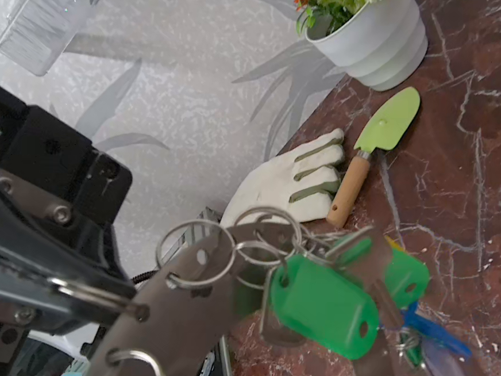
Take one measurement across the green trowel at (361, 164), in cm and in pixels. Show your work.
True size: about 19.0 cm
Edges: (326, 219), (412, 87)
Size in the image = sqrt((412 - 326)^2 + (219 - 87)^2) = 158 px
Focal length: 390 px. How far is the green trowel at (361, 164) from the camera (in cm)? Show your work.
Distance from the camera = focal length * true size / size in the image = 390 * 19.0 / 158 = 46.9 cm
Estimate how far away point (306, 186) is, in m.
0.523
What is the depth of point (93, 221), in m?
0.168
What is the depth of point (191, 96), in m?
0.665
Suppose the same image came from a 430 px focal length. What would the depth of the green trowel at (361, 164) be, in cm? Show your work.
Distance from the camera = focal length * true size / size in the image = 430 * 19.0 / 158 = 51.7 cm
